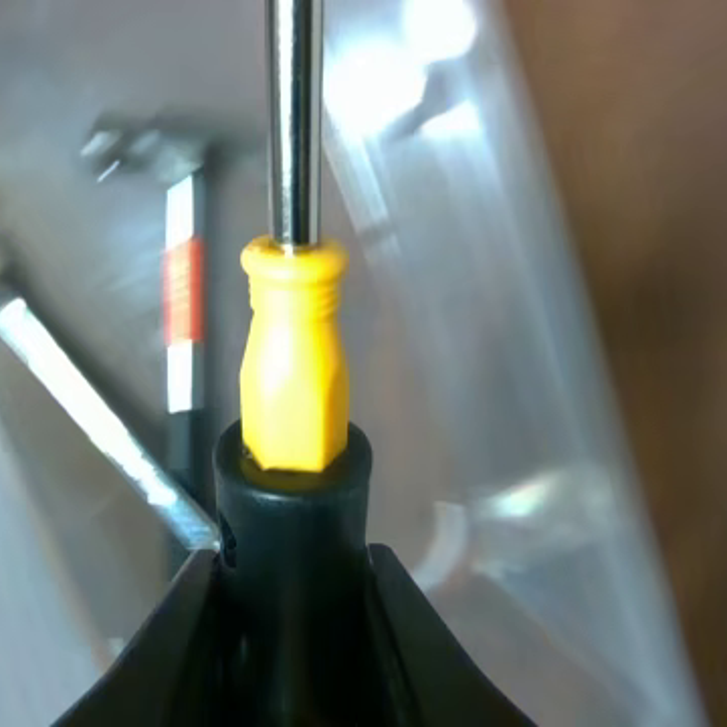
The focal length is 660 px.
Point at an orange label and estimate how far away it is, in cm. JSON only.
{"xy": [184, 259], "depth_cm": 23.6}
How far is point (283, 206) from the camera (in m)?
0.071
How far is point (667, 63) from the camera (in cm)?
25.0
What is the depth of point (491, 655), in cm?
27.6
